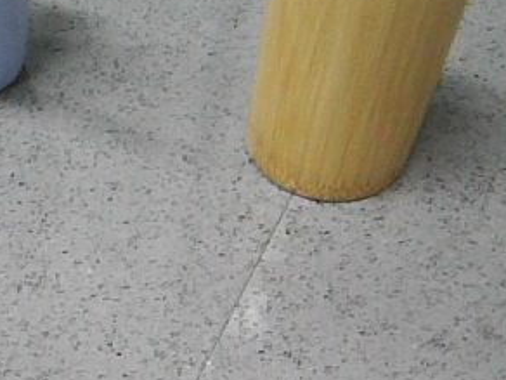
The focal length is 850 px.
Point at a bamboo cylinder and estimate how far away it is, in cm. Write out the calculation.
Location: (368, 37)
Opposite edges: (264, 23), (448, 52)
Size in the image = √((448 − 264)² + (52 − 23)²) = 186 px
Physical size ≈ 7.5 cm
Distance from the camera = focal length × physical size ÷ size in the image = 850 × 7.5 ÷ 186 = 34.3 cm
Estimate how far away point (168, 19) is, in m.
0.489
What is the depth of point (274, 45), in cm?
35.3
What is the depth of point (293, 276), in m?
0.382
